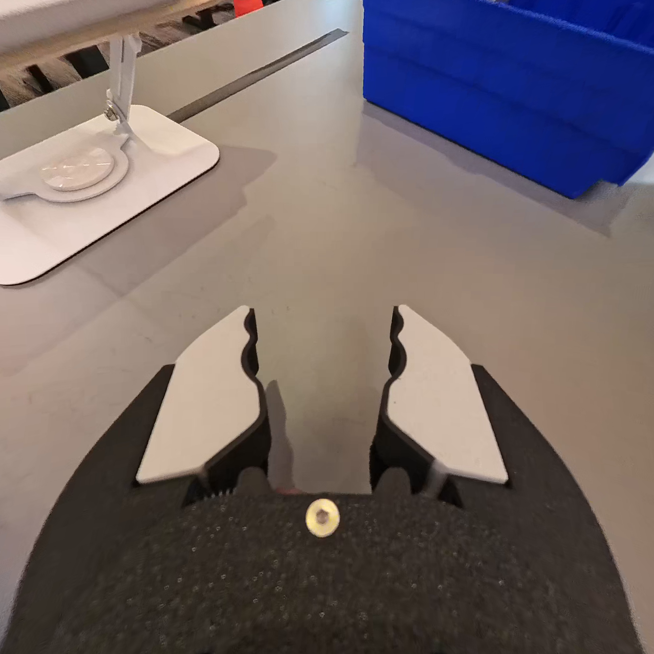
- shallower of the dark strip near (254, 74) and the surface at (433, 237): the surface at (433, 237)
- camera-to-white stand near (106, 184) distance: 25 cm
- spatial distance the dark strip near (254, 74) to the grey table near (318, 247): 32 cm
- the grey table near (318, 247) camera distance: 23 cm
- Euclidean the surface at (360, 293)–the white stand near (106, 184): 26 cm
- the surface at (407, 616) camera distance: 4 cm
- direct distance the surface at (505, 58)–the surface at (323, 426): 32 cm
